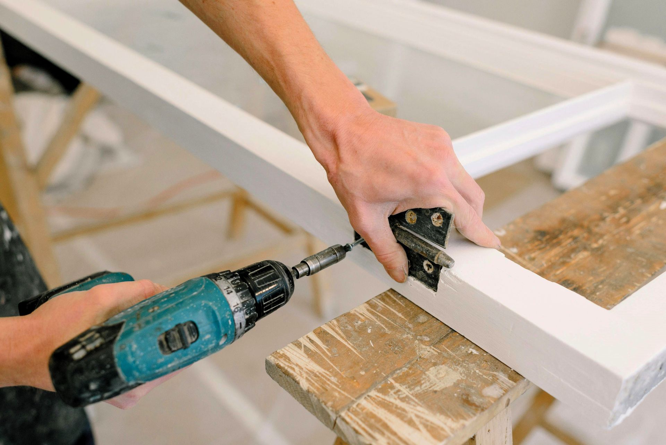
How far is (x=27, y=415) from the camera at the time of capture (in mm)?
842

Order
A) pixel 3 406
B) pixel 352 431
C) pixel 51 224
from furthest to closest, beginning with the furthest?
pixel 51 224 → pixel 3 406 → pixel 352 431

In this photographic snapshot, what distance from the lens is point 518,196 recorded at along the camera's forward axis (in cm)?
254

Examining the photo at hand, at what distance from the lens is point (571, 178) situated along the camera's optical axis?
102 inches

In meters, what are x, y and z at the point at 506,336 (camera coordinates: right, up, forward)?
(0.18, -0.12, 0.53)

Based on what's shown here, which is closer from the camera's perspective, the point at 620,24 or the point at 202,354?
the point at 202,354

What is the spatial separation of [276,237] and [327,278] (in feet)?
1.68

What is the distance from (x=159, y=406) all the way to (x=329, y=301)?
0.65 meters

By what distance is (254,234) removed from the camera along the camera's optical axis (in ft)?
7.36

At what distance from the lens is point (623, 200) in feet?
2.61

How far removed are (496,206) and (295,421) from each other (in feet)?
4.82

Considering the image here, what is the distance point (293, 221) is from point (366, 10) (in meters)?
0.70

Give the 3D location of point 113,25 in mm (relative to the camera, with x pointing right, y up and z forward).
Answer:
(-517, 464, 1177)

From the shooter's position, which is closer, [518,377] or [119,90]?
[518,377]

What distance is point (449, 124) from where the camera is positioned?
0.88m

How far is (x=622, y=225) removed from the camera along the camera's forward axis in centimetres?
74

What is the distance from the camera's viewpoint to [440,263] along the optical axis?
0.55 meters

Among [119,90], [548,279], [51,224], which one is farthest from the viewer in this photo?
[51,224]

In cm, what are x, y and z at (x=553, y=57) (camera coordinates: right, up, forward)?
(45, 34, 103)

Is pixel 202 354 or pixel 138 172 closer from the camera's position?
pixel 202 354

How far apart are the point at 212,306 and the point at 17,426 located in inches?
22.9

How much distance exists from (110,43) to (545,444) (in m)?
1.51

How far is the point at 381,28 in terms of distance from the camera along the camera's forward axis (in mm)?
1181
